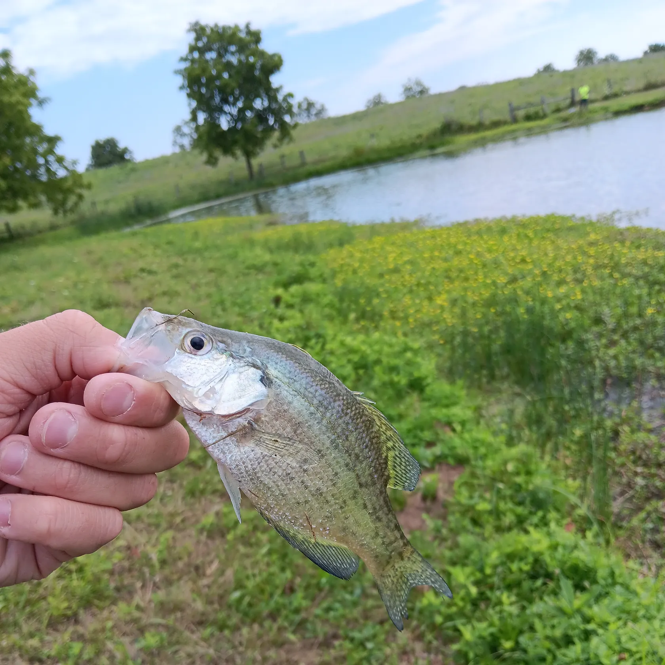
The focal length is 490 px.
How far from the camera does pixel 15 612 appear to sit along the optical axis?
9.20 feet

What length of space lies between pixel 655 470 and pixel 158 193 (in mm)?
37237

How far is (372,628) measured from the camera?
2.73 metres

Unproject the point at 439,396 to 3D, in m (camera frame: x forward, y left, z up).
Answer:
(4.39, -0.96, -0.57)

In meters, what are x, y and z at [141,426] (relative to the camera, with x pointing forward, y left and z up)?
(1.45, 0.57, -0.28)

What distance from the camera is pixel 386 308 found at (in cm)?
675

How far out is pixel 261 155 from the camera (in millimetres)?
45250

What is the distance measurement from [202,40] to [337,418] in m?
40.1

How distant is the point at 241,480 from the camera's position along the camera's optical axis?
4.26ft

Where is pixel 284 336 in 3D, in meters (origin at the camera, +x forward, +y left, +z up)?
(5.76, 0.57, -0.05)

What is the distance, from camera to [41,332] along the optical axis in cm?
148

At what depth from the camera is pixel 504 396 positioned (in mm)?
4734

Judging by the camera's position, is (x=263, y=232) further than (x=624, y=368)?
Yes

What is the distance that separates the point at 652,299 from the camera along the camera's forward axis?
17.8 ft

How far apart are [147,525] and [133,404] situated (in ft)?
8.50

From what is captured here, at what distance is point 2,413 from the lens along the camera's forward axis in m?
1.51

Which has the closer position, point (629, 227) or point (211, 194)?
point (629, 227)

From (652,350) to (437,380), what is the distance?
85.5 inches

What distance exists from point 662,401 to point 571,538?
7.69 feet

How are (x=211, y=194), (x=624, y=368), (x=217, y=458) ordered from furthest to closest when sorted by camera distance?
(x=211, y=194)
(x=624, y=368)
(x=217, y=458)

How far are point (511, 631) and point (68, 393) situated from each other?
2415mm

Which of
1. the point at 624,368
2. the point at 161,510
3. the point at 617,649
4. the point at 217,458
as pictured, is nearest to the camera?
the point at 217,458

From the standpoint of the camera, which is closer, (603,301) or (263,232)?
(603,301)
